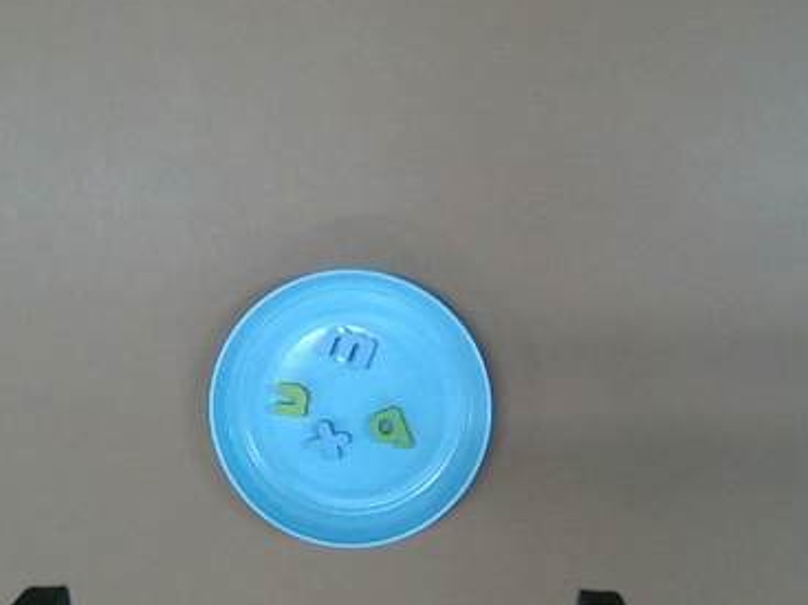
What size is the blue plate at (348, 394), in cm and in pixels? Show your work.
True size ~ 19.8 cm
Opposite edges: (210, 409), (489, 409)
Size in pixels = 489 - 210 = 279 px
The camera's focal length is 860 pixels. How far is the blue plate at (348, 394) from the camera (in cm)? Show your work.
Distance = focal length * true size / size in pixels = 860 * 19.8 / 279 = 61.0 cm
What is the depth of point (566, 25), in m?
0.61
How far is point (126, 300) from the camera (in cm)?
62.6
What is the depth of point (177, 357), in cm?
62.8
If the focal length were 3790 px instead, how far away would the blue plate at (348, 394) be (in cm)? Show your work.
Distance = focal length * true size / size in pixels = 3790 * 19.8 / 279 = 269.0 cm
